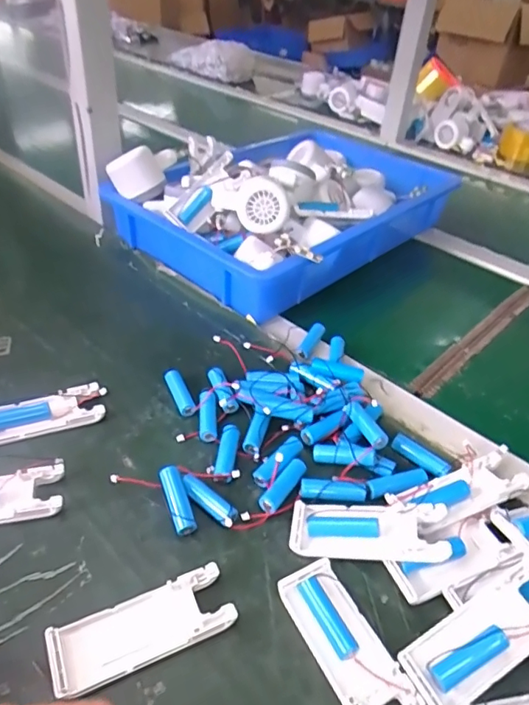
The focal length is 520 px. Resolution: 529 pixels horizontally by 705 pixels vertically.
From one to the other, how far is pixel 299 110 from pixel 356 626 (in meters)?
1.235

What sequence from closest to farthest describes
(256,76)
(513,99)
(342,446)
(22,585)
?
1. (22,585)
2. (342,446)
3. (513,99)
4. (256,76)

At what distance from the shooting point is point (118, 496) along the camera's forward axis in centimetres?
38.4

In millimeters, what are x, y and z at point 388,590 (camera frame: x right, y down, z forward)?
(83, 160, 349)

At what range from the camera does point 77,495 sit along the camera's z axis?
1.275 ft

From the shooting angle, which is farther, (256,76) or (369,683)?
(256,76)

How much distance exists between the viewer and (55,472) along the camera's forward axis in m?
0.388

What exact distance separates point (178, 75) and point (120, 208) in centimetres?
99.3

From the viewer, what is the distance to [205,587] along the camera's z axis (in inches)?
13.31

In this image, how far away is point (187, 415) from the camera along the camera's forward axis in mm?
454

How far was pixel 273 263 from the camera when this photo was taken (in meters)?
0.519

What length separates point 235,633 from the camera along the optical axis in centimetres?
31.9

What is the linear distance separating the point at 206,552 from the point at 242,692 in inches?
3.48

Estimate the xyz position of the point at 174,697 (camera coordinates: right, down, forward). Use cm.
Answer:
(-5.0, 19.4, 29.3)

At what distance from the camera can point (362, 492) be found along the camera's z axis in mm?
397

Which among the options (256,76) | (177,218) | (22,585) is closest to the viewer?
(22,585)

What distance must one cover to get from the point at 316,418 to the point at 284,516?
95 millimetres

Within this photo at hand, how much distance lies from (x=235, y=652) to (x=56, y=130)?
1.435 meters

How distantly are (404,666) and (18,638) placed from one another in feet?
0.750

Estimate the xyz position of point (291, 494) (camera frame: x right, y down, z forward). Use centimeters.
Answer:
(2.0, 10.8, 39.3)

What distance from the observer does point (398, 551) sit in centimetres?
34.9

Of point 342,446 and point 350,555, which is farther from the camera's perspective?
point 342,446
